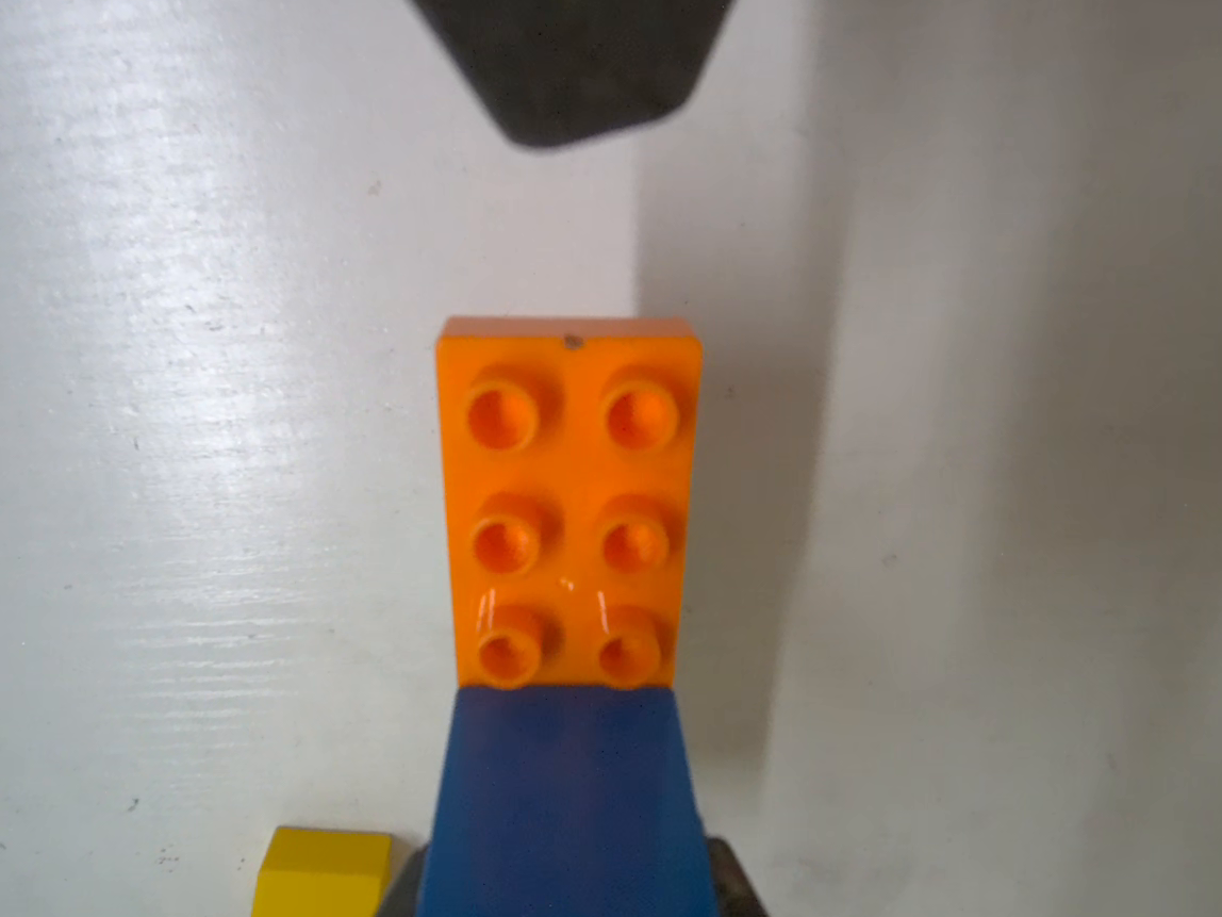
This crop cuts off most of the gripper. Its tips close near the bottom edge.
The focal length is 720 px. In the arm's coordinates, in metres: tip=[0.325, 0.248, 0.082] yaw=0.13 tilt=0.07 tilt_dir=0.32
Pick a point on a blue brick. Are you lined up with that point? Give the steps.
Blue brick: pixel (564, 853)
Spot straight below the gripper: (552, 895)
Offset right in the image ≈ 0.000 m
Offset up in the image ≈ 0.018 m
Image right, in the arm's axes = (cos(yaw), sin(yaw)) = (cos(0.13), sin(0.13)) = (0.992, 0.130)
Image up, in the arm's axes = (-sin(yaw), cos(yaw)) = (-0.130, 0.992)
Move = offset right × image right + offset up × image up = 0.000 × (0.992, 0.130) + 0.018 × (-0.130, 0.992) = (-0.002, 0.018) m
Target = tip + move = (0.325, 0.248) + (-0.002, 0.018) = (0.323, 0.266) m
Length of the move = √((-0.002)² + 0.018²) = 0.018 m
Lined up (within 0.02 m)? 0.018 < 0.02, so yes
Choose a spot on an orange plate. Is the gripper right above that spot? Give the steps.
Orange plate: pixel (572, 486)
Spot straight below the gripper: (552, 895)
Offset right in the image ≈ 0.003 m
Offset up in the image ≈ 0.047 m
Image right, in the arm's axes = (cos(yaw), sin(yaw)) = (cos(0.13), sin(0.13)) = (0.992, 0.130)
Image up, in the arm's axes = (-sin(yaw), cos(yaw)) = (-0.130, 0.992)
Move = offset right × image right + offset up × image up = 0.003 × (0.992, 0.130) + 0.047 × (-0.130, 0.992) = (-0.003, 0.047) m
Target = tip + move = (0.325, 0.248) + (-0.003, 0.047) = (0.322, 0.295) m
Length of the move = √((-0.003)² + 0.047²) = 0.047 m
Lined up (within 0.02 m)? 0.047 ≥ 0.02, so no
